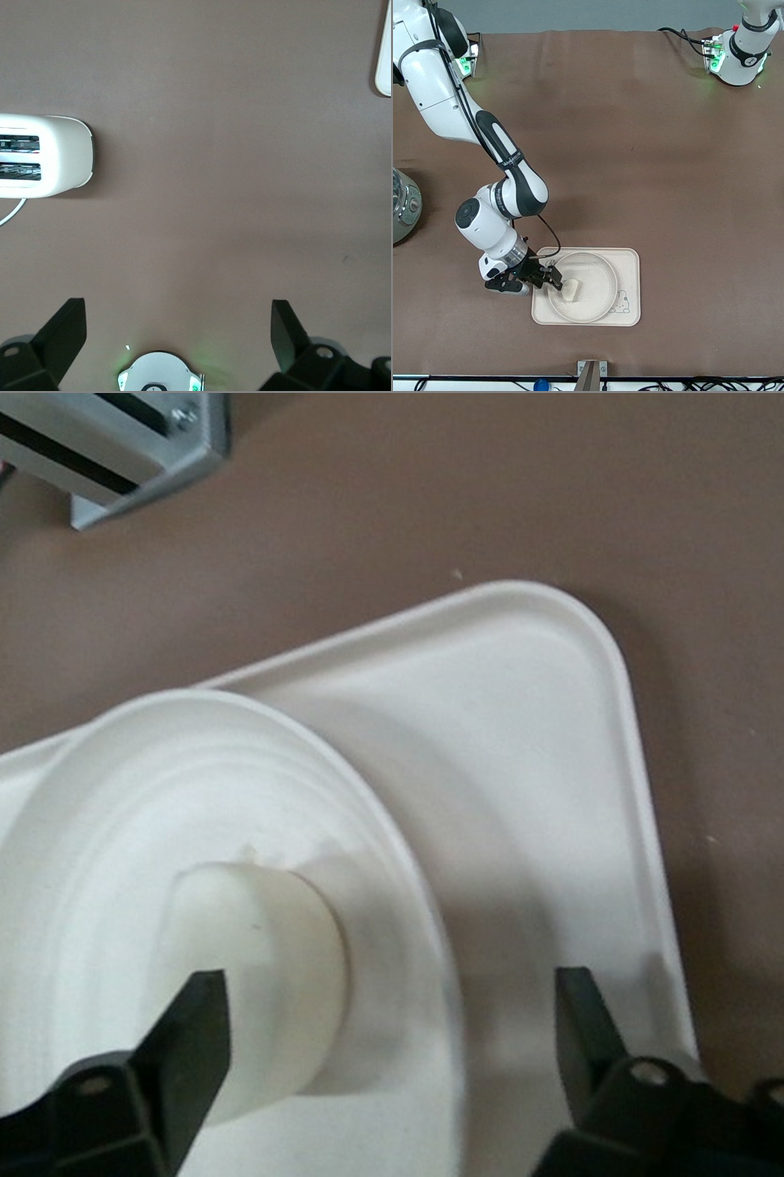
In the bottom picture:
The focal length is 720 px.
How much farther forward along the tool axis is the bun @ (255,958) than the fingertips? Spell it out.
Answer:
twelve millimetres
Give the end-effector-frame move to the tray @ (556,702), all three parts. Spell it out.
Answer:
forty millimetres to the right; sixty-five millimetres up; twenty-four millimetres forward
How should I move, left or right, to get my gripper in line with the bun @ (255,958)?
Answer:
left
